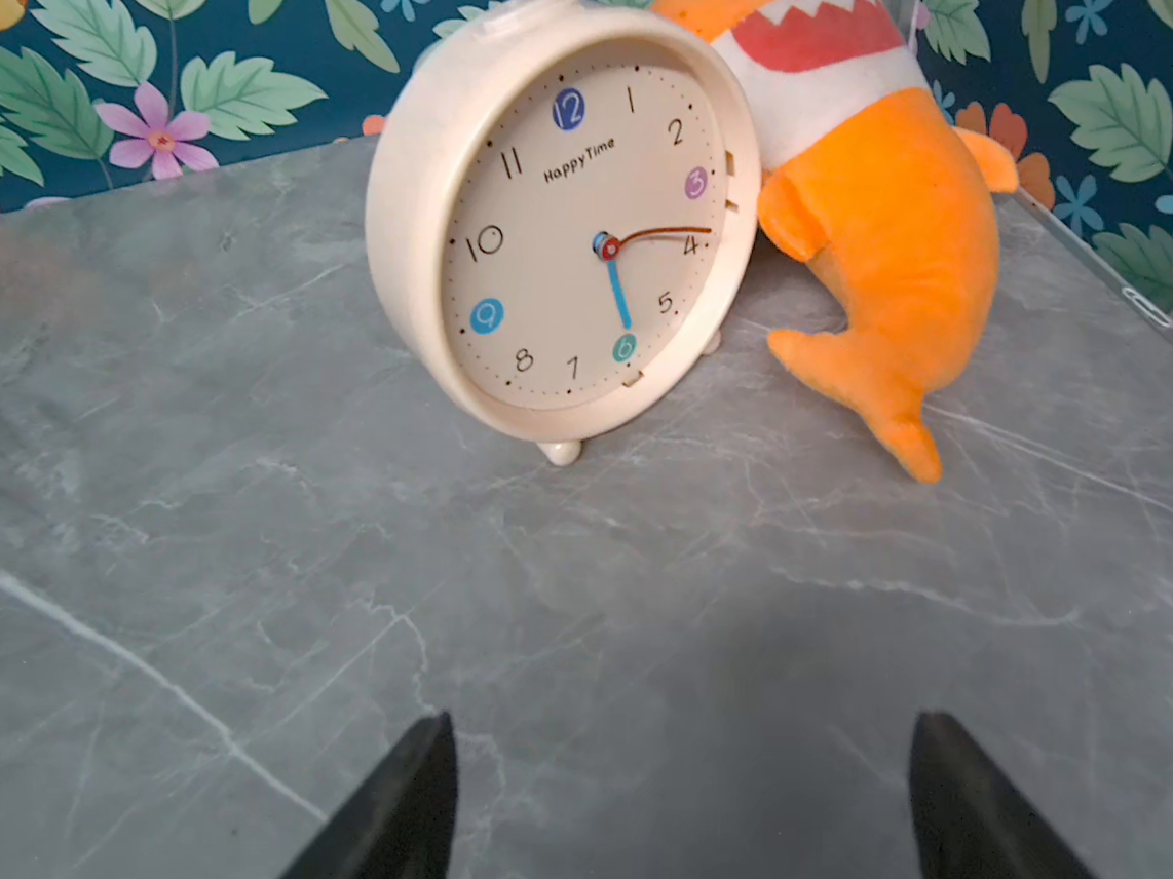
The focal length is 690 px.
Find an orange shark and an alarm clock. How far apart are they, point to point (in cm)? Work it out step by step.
Orange shark: pixel (873, 193), depth: about 23.4 cm
Alarm clock: pixel (565, 167), depth: about 19.2 cm
Difference in the image plane: about 9.7 cm
Depth difference = 23.4 - 19.2 = 4.2 cm
Distance = sqrt(difference in the image plane^2 + depth difference^2) = sqrt(9.7^2 + 4.2^2) = 10.6 cm
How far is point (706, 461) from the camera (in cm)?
23.5
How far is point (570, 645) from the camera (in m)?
0.196
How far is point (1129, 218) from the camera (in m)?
0.346
